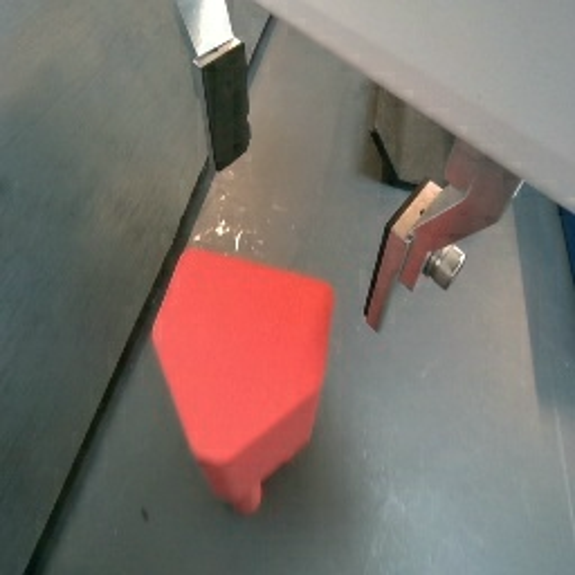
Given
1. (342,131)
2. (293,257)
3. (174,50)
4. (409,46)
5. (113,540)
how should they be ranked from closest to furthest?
(409,46)
(113,540)
(293,257)
(174,50)
(342,131)

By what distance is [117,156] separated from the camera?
22.0 cm

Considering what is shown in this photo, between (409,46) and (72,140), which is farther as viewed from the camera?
(72,140)

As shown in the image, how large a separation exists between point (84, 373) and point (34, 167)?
0.087m

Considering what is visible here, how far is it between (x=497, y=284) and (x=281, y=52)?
10.28 inches

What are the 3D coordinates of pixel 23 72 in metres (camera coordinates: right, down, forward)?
(-0.141, -0.088, 0.190)

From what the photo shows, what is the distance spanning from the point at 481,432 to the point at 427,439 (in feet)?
0.103

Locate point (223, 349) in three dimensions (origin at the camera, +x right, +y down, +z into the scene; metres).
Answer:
(-0.017, 0.014, 0.104)

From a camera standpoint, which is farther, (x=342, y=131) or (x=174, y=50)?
(x=342, y=131)

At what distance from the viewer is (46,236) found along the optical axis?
184mm

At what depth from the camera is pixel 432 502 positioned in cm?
18.0

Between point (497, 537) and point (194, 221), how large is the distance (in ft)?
0.762

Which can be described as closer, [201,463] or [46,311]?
[201,463]

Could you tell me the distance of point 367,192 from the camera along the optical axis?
275 mm

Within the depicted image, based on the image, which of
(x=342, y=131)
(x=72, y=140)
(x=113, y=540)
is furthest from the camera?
(x=342, y=131)

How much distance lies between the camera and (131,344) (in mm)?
214

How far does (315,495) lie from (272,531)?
0.025 meters

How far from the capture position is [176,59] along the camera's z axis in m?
0.268

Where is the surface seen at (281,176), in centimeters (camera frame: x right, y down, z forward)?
(0.1, -6.7, 28.0)

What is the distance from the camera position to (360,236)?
10.04 inches

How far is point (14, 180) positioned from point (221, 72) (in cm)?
12.5

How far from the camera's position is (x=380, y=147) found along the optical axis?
0.259 metres

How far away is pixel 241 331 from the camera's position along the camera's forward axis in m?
0.106
